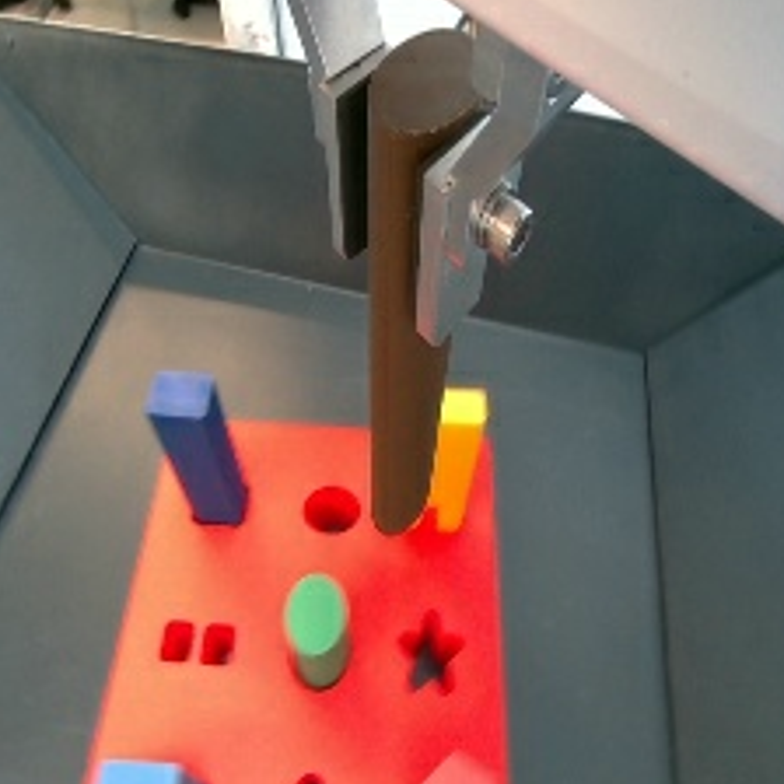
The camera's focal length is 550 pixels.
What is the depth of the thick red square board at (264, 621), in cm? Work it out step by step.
Physical size ~ 23.0 cm
Edge pixels: (124, 621), (498, 621)
Size in pixels = 498 - 124 = 374 px
Depth = focal length * physical size / size in pixels = 550 * 23.0 / 374 = 33.8 cm
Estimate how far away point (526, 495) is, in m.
0.429
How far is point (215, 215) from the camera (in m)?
0.505
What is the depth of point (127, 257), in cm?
52.4
